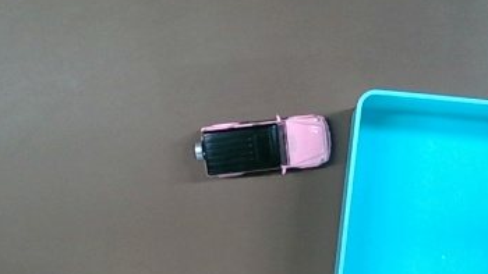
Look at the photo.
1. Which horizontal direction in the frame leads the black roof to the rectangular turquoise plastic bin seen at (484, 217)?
right
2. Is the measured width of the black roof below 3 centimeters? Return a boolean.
false
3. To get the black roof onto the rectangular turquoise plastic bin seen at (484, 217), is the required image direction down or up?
down
